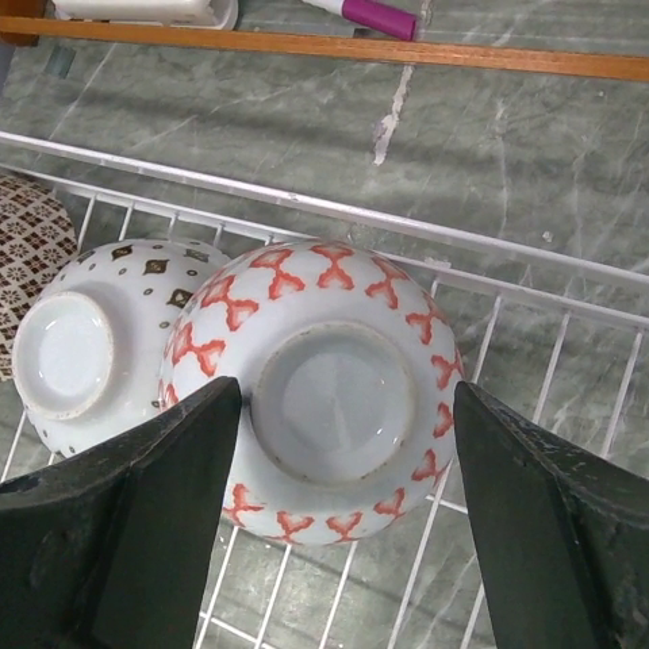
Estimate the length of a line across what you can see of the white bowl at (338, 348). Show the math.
Physical span ~ 9.9 cm
Edges: (243, 257), (394, 518)
Span in pixels = sqrt((394 - 243)**2 + (518 - 257)**2) = 302 px
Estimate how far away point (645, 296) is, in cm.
23.5
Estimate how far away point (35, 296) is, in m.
0.251
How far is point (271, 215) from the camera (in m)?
0.292
